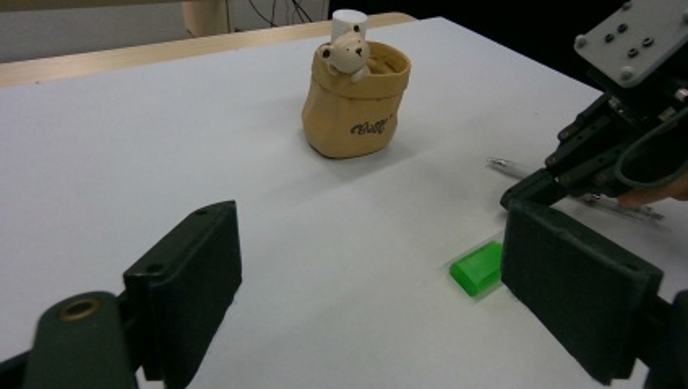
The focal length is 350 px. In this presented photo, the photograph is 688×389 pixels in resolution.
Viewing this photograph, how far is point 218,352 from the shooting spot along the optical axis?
0.593 ft

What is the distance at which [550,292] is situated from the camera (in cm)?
8.0

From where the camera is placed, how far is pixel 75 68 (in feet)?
1.280

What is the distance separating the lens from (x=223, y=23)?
5.629 ft

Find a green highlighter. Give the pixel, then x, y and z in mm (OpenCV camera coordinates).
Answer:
(477, 266), at (86, 46, 227)

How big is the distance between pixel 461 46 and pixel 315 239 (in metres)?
0.455

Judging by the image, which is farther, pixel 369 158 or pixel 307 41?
pixel 307 41

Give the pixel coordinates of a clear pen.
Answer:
(511, 167)

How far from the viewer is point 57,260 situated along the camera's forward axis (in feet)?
0.672

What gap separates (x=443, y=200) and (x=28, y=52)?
228.0 cm

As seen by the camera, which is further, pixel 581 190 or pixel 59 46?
pixel 59 46

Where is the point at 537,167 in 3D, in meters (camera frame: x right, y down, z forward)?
(0.188, -0.026, 0.341)

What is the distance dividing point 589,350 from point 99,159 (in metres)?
0.314

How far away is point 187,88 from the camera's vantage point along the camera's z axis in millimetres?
355

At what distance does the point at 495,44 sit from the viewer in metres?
0.577

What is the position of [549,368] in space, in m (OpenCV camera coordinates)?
(0.116, 0.099, 0.198)

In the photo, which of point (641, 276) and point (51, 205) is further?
point (51, 205)

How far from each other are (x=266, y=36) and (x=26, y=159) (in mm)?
361

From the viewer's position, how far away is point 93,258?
0.209 m

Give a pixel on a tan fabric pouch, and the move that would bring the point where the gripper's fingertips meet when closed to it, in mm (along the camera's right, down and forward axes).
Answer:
(354, 104), offset (-2, -76, 155)
